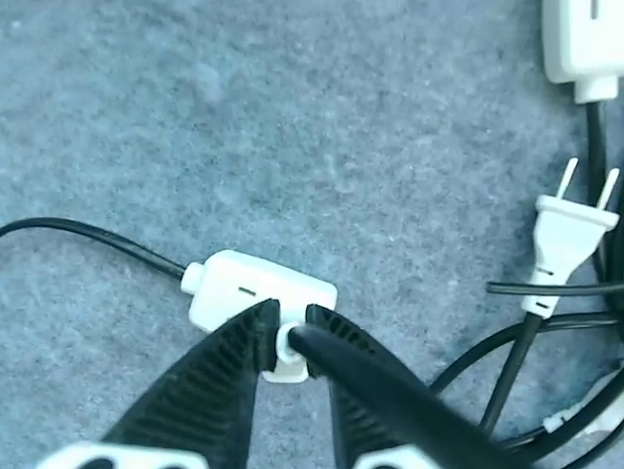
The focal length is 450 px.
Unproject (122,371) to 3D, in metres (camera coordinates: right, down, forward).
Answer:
(-0.080, 0.057, 0.191)

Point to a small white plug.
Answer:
(284, 356)

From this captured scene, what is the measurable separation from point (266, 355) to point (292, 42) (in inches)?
4.28

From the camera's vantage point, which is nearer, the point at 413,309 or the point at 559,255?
the point at 559,255

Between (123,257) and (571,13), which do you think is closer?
(571,13)

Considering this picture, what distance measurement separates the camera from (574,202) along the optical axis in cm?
15.1

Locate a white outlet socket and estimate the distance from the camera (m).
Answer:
(256, 284), 0.153 m

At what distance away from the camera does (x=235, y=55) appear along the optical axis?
0.536ft

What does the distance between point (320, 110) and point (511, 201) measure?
7.5cm

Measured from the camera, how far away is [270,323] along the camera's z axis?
119 millimetres

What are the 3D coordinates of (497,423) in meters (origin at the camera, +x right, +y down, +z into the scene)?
(0.070, 0.071, 0.167)

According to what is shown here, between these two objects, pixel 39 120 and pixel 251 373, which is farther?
pixel 39 120

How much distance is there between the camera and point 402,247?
0.164 m

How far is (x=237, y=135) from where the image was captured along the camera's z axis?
0.551 feet

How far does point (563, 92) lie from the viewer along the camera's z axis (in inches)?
5.79

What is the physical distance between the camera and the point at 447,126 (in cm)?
15.5

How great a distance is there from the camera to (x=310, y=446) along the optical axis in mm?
181

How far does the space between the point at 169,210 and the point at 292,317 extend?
0.219 feet

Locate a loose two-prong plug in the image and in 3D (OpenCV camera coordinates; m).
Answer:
(563,237), at (0.081, 0.001, 0.142)

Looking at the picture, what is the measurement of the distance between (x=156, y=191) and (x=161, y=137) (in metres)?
0.021
